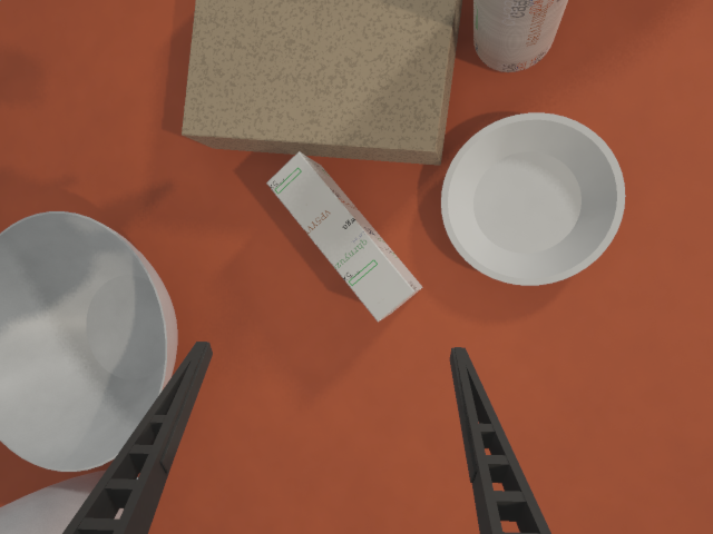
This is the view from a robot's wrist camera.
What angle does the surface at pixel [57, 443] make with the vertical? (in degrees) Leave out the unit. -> 28
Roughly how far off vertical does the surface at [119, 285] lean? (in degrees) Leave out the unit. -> 90
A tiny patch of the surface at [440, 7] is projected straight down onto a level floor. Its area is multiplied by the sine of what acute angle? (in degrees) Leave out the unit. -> 90
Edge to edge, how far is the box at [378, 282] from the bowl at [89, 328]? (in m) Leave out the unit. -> 0.100
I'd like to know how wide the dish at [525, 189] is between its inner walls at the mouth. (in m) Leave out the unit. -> 0.104
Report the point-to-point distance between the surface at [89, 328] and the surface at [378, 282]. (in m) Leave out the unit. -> 0.281
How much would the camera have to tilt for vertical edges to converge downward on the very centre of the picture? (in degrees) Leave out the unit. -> 15
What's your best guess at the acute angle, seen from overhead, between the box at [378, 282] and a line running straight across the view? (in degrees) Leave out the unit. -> 50
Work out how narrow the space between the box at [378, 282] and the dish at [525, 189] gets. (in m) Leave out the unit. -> 0.036
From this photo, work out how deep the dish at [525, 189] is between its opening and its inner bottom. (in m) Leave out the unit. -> 0.016
